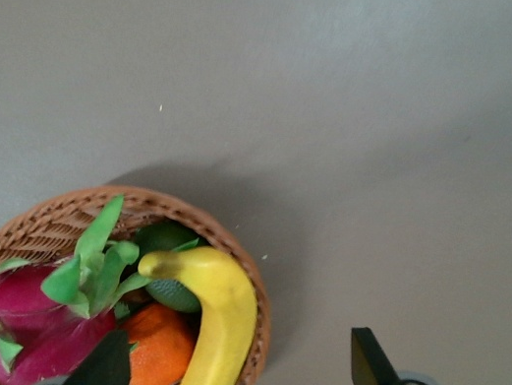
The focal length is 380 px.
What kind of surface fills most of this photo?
A plain grey surface
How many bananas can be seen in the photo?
One banana
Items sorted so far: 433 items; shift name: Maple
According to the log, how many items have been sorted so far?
So far, 433 items have been sorted.
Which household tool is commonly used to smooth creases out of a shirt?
A clothes iron
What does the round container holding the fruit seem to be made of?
Woven wicker or similar
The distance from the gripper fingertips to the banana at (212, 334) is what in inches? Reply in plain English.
The gap is 5.3 in.
